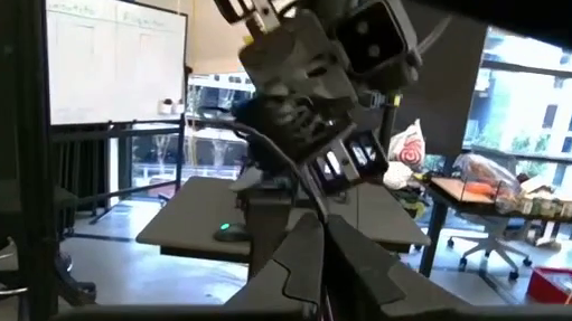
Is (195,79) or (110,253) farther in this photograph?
(195,79)

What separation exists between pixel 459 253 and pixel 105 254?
294.0 cm

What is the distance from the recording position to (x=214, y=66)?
3172 millimetres

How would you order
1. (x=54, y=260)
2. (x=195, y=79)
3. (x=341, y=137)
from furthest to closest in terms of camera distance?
1. (x=195, y=79)
2. (x=54, y=260)
3. (x=341, y=137)

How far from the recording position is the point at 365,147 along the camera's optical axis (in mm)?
271

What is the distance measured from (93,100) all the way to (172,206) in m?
1.75

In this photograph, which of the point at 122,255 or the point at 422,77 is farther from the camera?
the point at 422,77

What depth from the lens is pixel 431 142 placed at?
3.36 m

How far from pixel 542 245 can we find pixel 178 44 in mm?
3769

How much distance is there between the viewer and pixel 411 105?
10.759 ft

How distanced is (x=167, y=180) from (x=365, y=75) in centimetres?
327.2

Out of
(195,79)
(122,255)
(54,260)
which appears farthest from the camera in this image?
(195,79)

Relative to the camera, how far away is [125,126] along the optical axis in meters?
2.78

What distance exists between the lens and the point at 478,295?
2.60 meters

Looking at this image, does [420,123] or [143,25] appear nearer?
[143,25]

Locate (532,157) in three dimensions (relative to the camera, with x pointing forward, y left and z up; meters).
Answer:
(3.502, -2.415, 0.032)

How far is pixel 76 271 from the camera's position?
2.29 metres

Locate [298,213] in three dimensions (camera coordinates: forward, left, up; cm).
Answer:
(103.2, -3.6, -15.0)

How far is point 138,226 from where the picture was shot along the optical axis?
9.867 feet

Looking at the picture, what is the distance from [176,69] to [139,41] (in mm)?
376

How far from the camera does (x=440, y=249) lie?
3284 mm

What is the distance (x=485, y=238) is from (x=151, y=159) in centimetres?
306.7

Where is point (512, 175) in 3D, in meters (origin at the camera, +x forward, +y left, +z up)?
(2.197, -1.390, -0.090)
